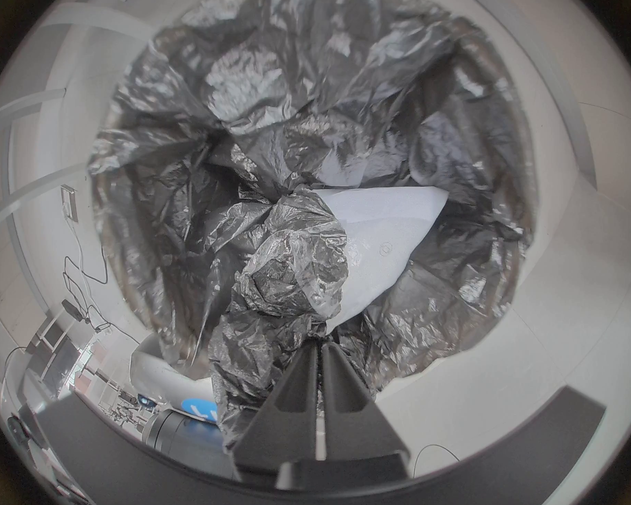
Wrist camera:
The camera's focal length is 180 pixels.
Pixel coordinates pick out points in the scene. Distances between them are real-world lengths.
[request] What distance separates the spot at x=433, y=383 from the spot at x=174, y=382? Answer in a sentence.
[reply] The straight-line distance between the spot at x=433, y=383 and the spot at x=174, y=382 is 99.9 cm.
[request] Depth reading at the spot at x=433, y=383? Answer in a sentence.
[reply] The camera is separated from the spot at x=433, y=383 by 64.1 cm.
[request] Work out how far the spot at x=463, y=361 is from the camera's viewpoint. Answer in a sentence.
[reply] Seen from the camera, the spot at x=463, y=361 lies at a depth of 56.4 cm.
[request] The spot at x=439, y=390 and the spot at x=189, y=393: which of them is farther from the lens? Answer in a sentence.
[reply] Of the two, the spot at x=439, y=390 and the spot at x=189, y=393, the farther is the spot at x=439, y=390.
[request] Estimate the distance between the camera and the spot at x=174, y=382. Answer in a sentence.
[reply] Measured from the camera, the spot at x=174, y=382 is 18.8 cm away.
